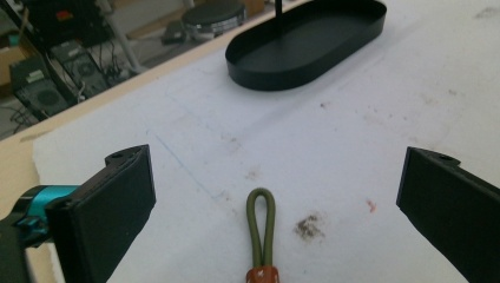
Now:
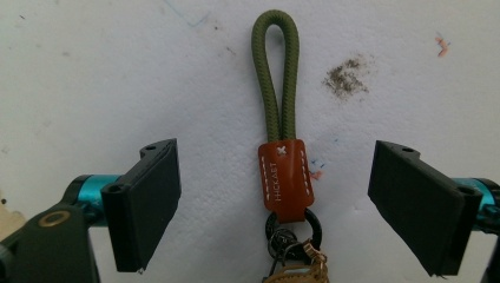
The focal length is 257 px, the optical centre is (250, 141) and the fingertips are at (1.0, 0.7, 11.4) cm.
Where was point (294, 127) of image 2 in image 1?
[271, 258]
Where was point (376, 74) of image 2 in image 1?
[329, 225]
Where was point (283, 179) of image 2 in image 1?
out of view
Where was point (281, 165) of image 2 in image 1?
out of view
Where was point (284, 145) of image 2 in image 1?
[262, 269]
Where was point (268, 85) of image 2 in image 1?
[254, 230]
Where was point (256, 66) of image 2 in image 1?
[248, 219]
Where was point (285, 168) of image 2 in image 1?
out of view
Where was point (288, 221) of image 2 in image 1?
out of view
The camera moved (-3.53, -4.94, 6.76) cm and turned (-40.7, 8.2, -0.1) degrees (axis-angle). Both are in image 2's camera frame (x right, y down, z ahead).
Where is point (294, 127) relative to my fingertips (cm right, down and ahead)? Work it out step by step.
Match in image 1: (271, 258)
Lens distortion: small
Corrected for the turn = (271, 258) rotated by (40.7, -8.2, 0.1) degrees = (232, 66)
Shift in x = 232 - 294 = -62 px
Pixels from centre = 232 - 250 = -18 px
Depth = (focal length * move right - pixels from centre * move ahead) / shift = (257 * (-3.53) - (-18) * 6.76) / (-62) = (-907.21 - (-121.68)) / (-62) = -785.53 / (-62) = 12.7 cm
Right of the camera = (x - centre x) * depth / focal length = (294 - 250) * 12.7 / 257 = 2.2 cm
Down from the camera = (y - centre y) * depth / focal length = (127 - 141) * 12.7 / 257 = -0.7 cm
From the fingertips = (right, down, depth) - fingertips = (2.2, -0.7, 12.7) - (1.0, 0.7, 11.4) = (1.2, -1.4, 1.3) cm
If I closed now, would that point be between the fingertips? no
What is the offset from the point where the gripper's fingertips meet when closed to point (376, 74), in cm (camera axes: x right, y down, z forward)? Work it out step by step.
Match in image 1: (329, 225)
Lens distortion: small
Corrected for the turn = (329, 225) rotated by (40.7, -8.2, 0.1) degrees = (290, 34)
Shift in x = 290 - 376 = -86 px
Pixels from centre = 290 - 250 = 40 px
Depth = (focal length * move right - pixels from centre * move ahead) / shift = (257 * (-3.53) - 40 * 6.76) / (-86) = (-907.21 - 270.4) / (-86) = -1177.61 / (-86) = 13.7 cm
Right of the camera = (x - centre x) * depth / focal length = (376 - 250) * 13.7 / 257 = 6.7 cm
Down from the camera = (y - centre y) * depth / focal length = (74 - 141) * 13.7 / 257 = -3.6 cm
From the fingertips = (right, down, depth) - fingertips = (6.7, -3.6, 13.7) - (1.0, 0.7, 11.4) = (5.7, -4.3, 2.3) cm
If I closed now, would that point be between the fingertips? no
